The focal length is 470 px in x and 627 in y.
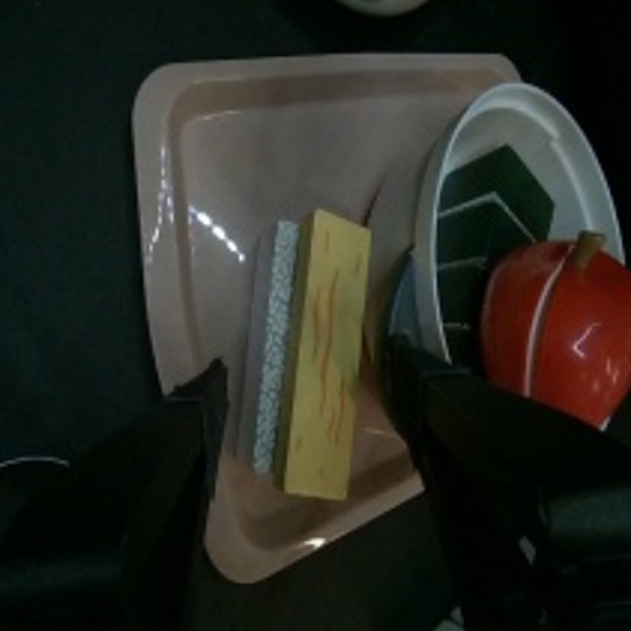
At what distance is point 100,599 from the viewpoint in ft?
0.225

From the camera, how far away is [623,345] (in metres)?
0.159

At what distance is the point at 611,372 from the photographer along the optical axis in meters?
0.159

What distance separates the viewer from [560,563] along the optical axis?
0.073 metres

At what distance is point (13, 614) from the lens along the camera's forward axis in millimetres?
68

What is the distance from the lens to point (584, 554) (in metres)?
0.074

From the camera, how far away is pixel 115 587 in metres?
0.068

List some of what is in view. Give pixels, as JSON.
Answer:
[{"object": "sponge", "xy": [315, 354]}, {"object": "tray", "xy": [219, 216]}]

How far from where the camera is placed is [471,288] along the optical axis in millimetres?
195
